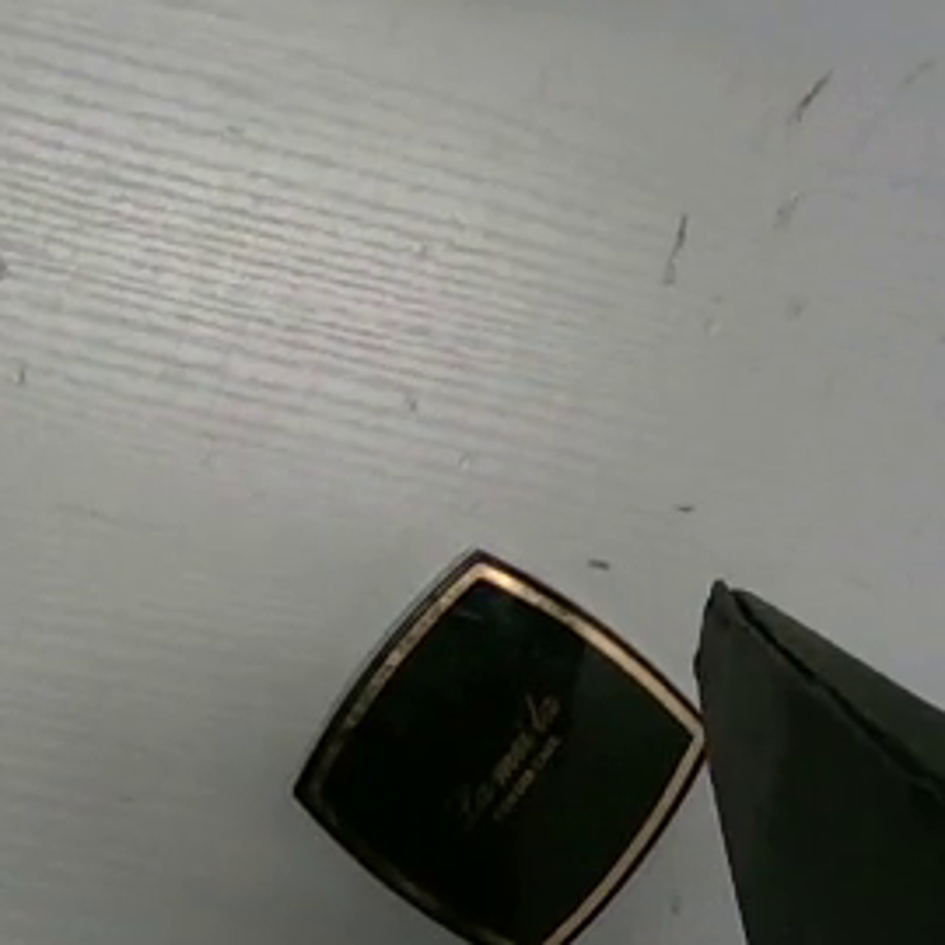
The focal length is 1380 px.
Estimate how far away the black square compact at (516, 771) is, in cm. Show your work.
Physical size: about 6.8 cm
Edge pixels: (364, 663), (643, 862)
Apparent size = sqrt((643 - 364)^2 + (862 - 663)^2) = 343 px
Depth = focal length * physical size / apparent size = 1380 * 6.8 / 343 = 27.4 cm
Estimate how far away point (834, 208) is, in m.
0.294
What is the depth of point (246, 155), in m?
0.290
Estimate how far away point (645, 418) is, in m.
0.292
